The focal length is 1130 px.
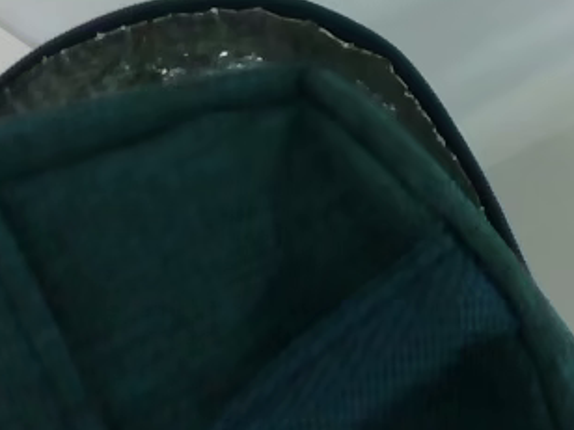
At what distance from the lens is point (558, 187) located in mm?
1520

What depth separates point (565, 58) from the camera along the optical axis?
1.19m

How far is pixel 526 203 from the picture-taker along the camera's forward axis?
1.52 meters

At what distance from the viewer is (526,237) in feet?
5.02

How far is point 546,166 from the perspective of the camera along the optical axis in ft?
4.99

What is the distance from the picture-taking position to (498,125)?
4.385 feet

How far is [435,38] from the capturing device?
95.3 centimetres

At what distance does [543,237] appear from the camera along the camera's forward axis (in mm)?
1523

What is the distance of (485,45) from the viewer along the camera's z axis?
3.369 ft
